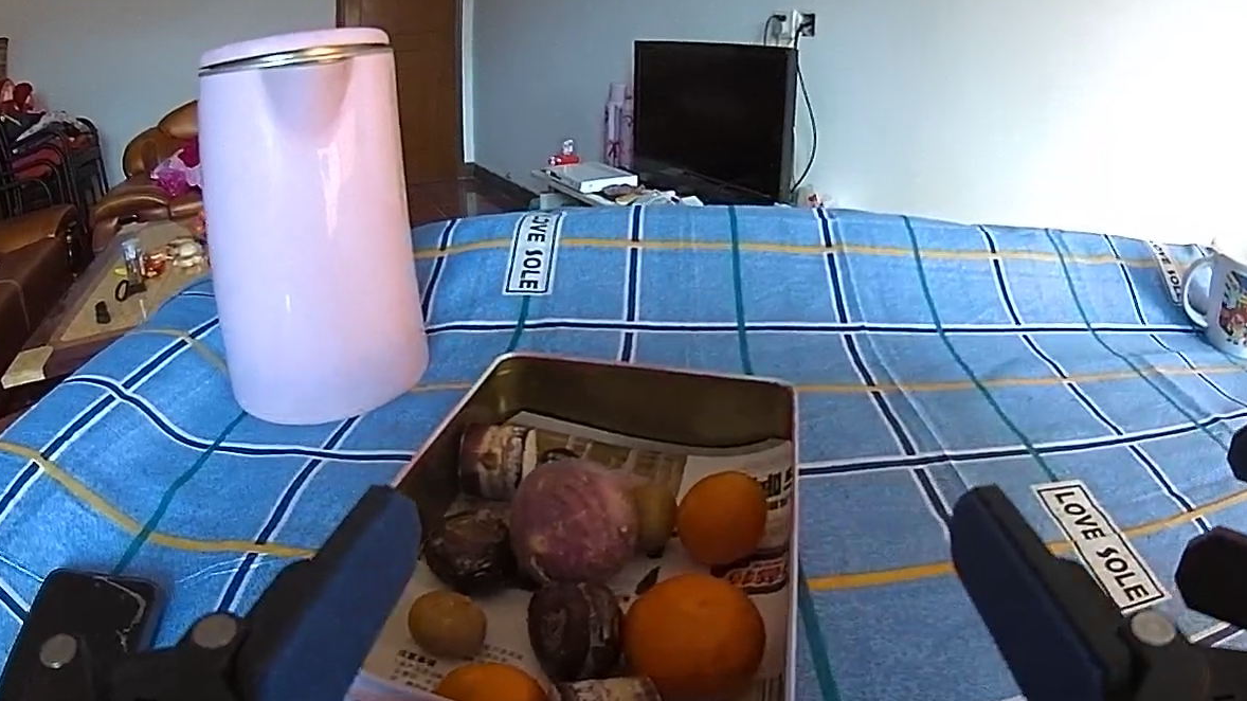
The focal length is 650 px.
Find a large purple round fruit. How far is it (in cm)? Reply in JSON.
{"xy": [573, 511], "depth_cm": 21.8}
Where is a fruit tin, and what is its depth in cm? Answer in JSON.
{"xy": [702, 416], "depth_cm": 32.3}
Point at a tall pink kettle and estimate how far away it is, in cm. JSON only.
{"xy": [308, 226], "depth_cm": 30.0}
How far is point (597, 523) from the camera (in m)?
0.220
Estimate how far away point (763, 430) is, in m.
0.321
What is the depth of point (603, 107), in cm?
278.6
